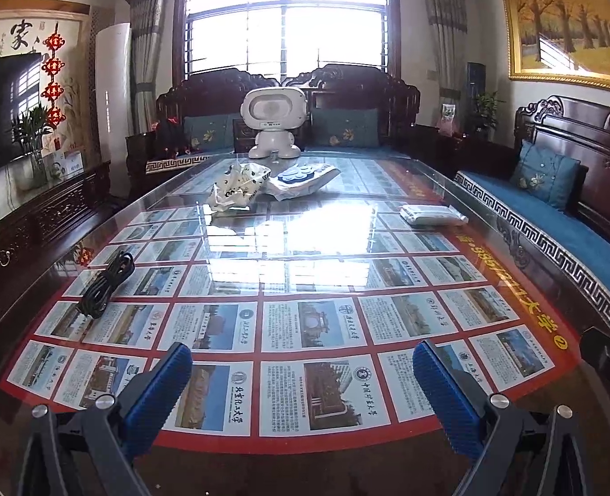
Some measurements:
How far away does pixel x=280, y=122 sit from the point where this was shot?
About 99.1 centimeters.
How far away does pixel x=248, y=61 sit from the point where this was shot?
About 199.4 centimeters.
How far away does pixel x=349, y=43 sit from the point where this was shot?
About 191.0 centimeters.
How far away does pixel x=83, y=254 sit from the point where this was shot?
About 38.8 centimeters.
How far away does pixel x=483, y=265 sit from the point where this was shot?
About 36.4 centimeters.
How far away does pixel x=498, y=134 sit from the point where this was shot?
About 164.2 centimeters.
